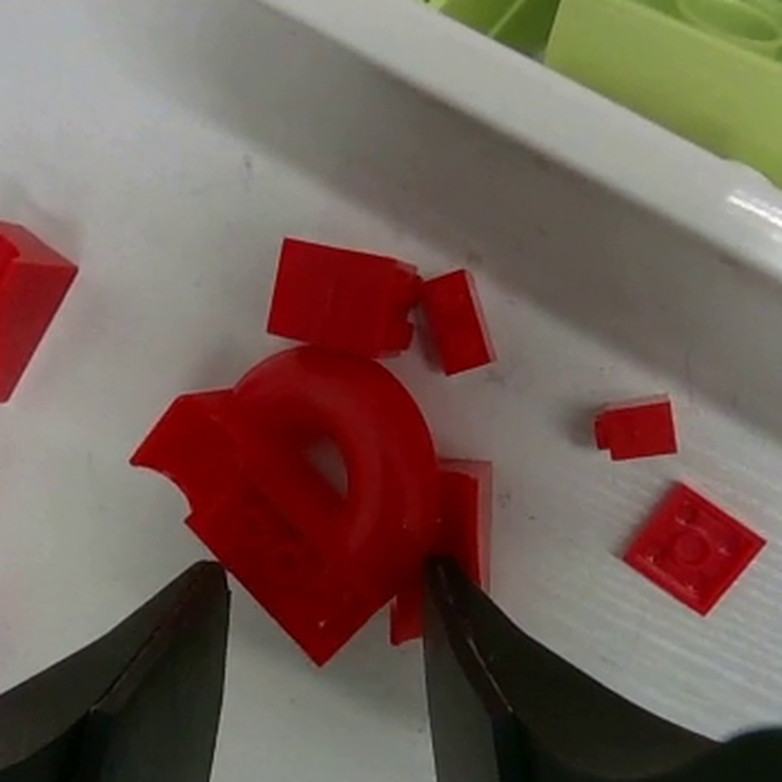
If the camera moved only as far as the green block at (685,32) is away, would it still fall short of the tiny red lego at (693,551)?
A: yes
B: no
A: yes
Which side of centre, left or right, is the only one the green block at (685,32) is present in?
A: left
B: right
B: right
Imagine walking toward the camera from a point far beyond both objects along its line of sight. Which would you reach first, the tiny red lego at (693,551) or the green block at (685,32)?
A: the tiny red lego
B: the green block
A: the tiny red lego
